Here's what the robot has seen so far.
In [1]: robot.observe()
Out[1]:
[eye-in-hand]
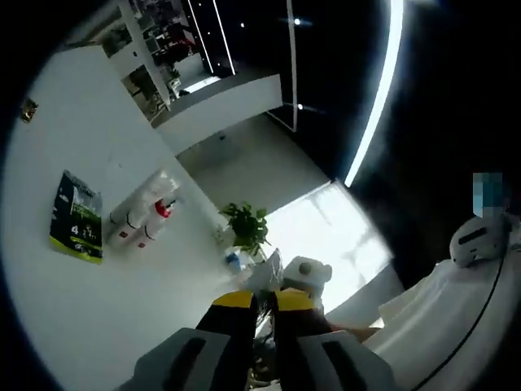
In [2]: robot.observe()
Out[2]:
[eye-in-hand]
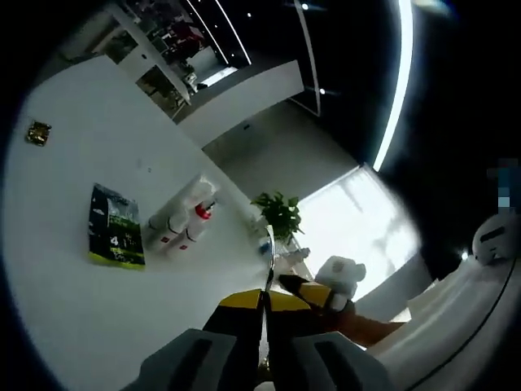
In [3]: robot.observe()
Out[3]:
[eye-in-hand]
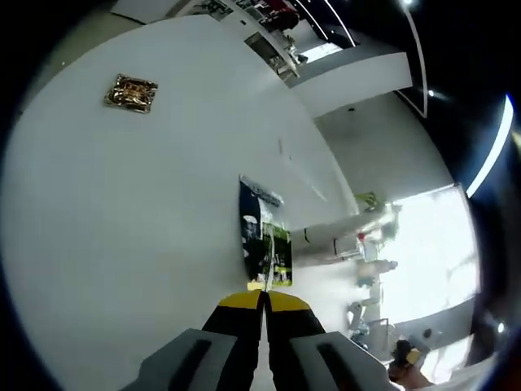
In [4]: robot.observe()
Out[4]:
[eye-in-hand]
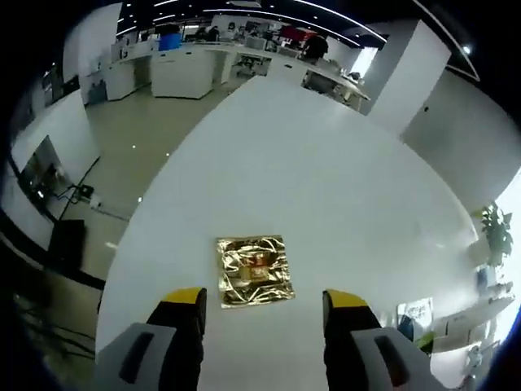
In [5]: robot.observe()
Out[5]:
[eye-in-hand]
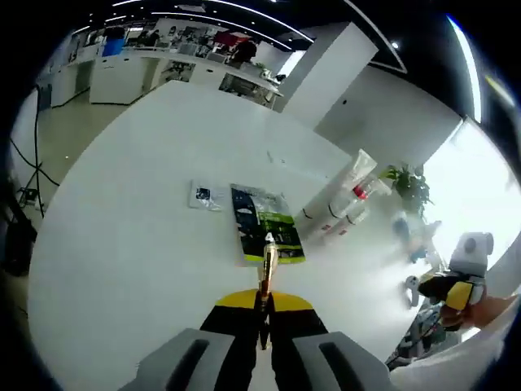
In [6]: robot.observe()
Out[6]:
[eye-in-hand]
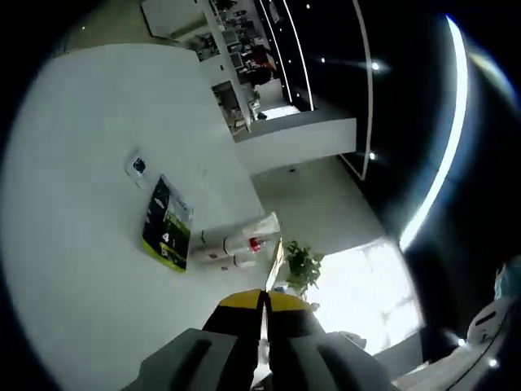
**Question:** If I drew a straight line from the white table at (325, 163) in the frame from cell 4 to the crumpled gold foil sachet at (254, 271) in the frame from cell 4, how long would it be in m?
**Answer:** 0.21

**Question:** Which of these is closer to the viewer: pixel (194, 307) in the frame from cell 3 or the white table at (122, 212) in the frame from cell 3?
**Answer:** white table at (122, 212) in the frame from cell 3

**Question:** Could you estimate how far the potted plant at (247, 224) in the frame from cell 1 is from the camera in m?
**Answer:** 1.10

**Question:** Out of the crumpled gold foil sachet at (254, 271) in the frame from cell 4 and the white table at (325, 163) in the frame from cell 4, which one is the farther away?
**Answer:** white table

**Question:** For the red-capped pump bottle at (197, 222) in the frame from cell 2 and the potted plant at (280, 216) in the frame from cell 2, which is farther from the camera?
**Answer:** potted plant

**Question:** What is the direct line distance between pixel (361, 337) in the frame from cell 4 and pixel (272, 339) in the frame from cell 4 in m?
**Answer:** 0.09

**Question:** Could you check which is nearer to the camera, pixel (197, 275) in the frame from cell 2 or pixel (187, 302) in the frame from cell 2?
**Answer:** pixel (187, 302) in the frame from cell 2

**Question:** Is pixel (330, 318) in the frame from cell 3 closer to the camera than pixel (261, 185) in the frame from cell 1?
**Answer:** yes

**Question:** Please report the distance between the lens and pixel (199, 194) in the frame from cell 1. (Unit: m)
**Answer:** 1.27

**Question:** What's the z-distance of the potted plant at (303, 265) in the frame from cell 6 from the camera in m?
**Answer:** 1.10

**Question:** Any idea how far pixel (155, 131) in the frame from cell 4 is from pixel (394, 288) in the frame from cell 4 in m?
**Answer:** 1.91

